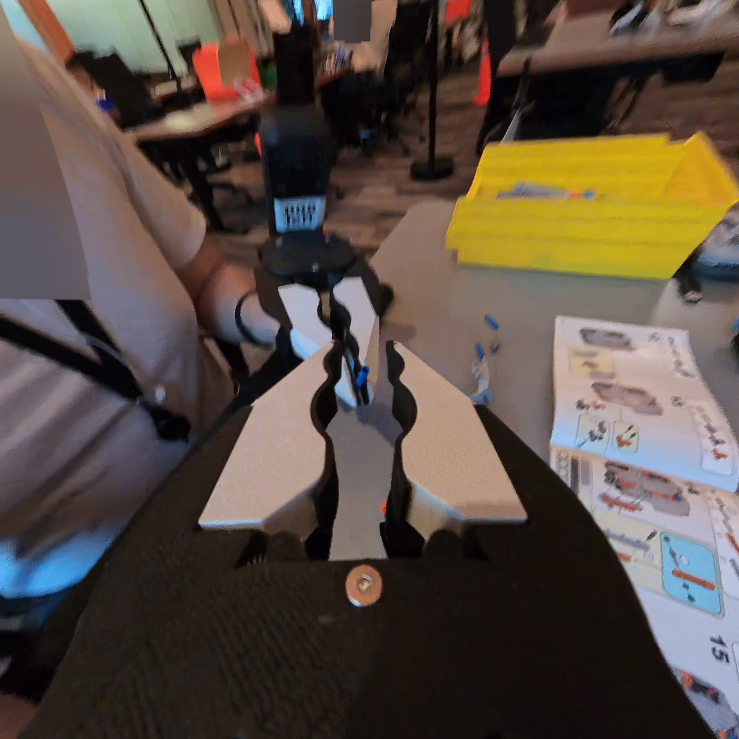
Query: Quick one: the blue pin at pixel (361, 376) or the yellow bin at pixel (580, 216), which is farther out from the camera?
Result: The yellow bin
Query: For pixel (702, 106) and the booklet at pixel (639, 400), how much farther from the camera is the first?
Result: Approx. 252.9 cm
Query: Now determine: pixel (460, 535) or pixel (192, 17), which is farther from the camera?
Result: Pixel (192, 17)
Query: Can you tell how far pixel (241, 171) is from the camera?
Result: Approx. 341.1 cm
